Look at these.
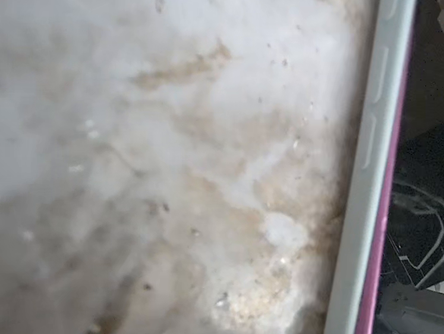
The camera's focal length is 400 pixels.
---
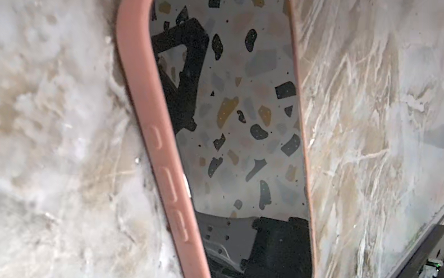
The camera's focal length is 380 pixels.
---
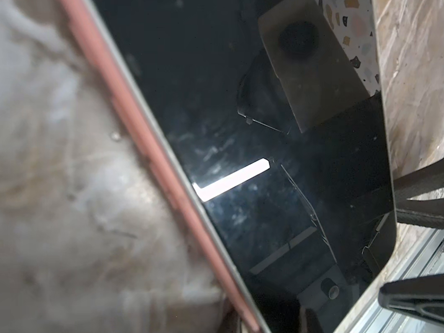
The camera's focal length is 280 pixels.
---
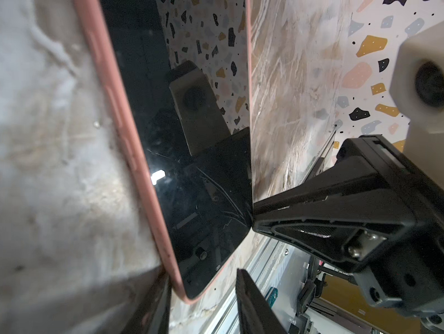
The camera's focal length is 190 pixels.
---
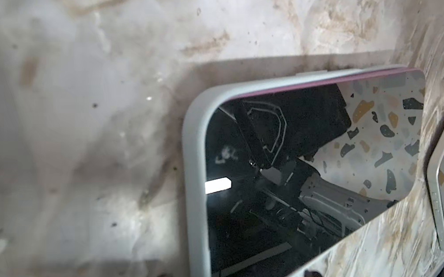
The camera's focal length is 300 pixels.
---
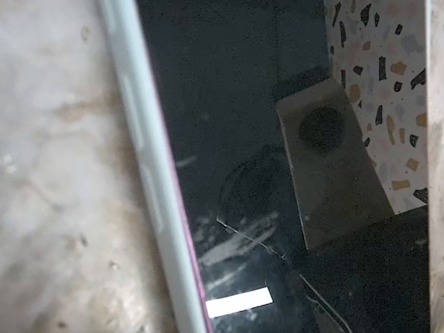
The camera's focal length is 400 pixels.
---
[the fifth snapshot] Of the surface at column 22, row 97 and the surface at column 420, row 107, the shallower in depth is the surface at column 22, row 97.
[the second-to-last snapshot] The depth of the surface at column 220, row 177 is 9.1 cm.
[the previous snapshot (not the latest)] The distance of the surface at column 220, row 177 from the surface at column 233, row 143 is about 1.0 cm.
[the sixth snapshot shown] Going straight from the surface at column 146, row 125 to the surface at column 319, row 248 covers 4.9 cm.
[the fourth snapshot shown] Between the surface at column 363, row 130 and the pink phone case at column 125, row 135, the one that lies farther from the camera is the surface at column 363, row 130.
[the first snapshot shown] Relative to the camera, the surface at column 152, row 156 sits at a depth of 7.7 cm.
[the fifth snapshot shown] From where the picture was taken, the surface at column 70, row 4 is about 6.9 cm away.
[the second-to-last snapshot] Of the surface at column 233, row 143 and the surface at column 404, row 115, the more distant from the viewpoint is the surface at column 404, row 115.
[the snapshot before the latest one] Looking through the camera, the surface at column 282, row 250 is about 11.5 cm away.
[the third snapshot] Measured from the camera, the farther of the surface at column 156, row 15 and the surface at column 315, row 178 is the surface at column 315, row 178.
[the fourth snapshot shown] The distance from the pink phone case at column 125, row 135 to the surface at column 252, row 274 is 19.3 cm.
